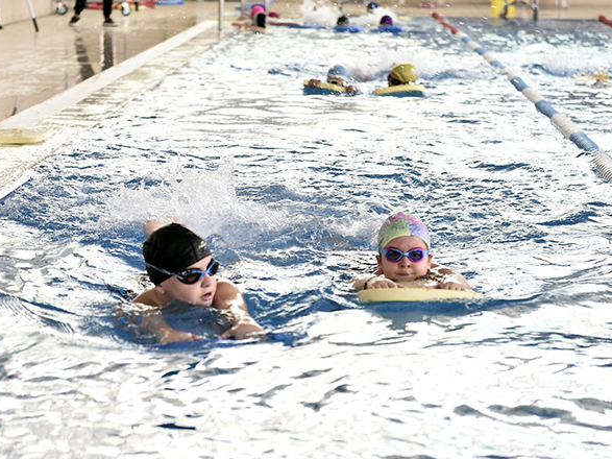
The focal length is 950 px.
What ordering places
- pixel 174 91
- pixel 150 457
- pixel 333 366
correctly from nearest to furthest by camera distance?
pixel 150 457, pixel 333 366, pixel 174 91

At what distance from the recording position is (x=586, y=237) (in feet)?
13.9

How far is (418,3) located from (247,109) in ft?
52.7

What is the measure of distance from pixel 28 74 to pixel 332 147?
4.34m

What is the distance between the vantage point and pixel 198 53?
11336mm

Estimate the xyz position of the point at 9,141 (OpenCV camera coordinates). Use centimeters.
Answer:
(-181, -54, 578)

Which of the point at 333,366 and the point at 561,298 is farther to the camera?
the point at 561,298

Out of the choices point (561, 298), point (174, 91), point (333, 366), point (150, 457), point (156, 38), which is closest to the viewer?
point (150, 457)

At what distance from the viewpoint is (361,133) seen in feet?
22.1

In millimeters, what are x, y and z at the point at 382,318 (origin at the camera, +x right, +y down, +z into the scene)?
(252, 296, 3172)

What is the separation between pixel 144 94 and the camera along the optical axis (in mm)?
8136

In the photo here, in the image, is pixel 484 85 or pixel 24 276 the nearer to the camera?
pixel 24 276

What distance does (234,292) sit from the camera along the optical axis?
314 centimetres

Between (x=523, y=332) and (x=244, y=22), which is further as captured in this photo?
(x=244, y=22)

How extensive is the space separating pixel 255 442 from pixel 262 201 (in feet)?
8.45

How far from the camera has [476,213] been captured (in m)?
4.63

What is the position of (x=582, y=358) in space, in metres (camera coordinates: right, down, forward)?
(0.82, 0.38, 2.87)

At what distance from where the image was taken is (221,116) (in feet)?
23.9

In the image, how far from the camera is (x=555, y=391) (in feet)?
8.65

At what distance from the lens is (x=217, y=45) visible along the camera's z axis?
1244 centimetres

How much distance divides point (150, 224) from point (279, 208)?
952 mm

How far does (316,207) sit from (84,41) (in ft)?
29.7

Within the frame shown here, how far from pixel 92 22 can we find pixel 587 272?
1398cm
